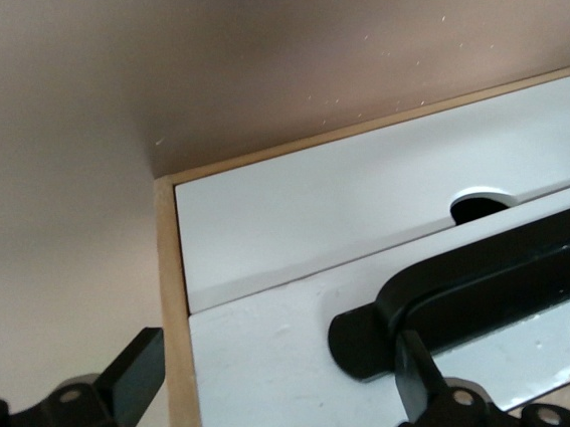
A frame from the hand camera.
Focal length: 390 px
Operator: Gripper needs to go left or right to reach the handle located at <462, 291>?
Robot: Right.
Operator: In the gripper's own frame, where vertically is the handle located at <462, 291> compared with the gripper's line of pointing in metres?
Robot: Up by 0.02 metres.
